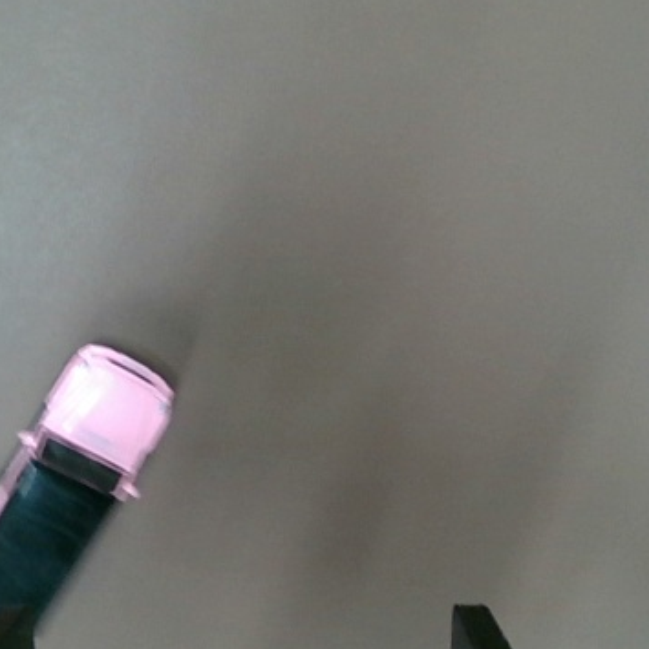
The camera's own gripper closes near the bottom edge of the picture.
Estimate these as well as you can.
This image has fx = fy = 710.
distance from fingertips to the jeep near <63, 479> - 15 cm.
